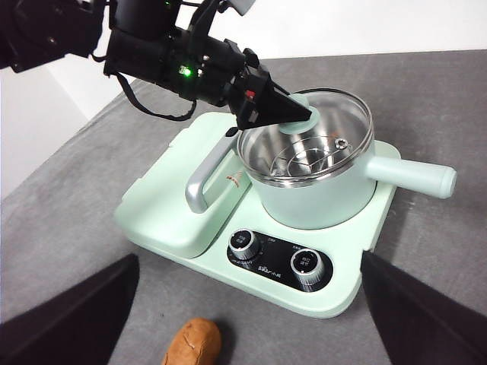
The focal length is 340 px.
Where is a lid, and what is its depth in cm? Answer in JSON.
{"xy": [288, 155], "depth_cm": 39.8}
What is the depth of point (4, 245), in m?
0.673
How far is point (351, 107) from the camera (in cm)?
39.9
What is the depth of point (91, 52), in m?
0.297
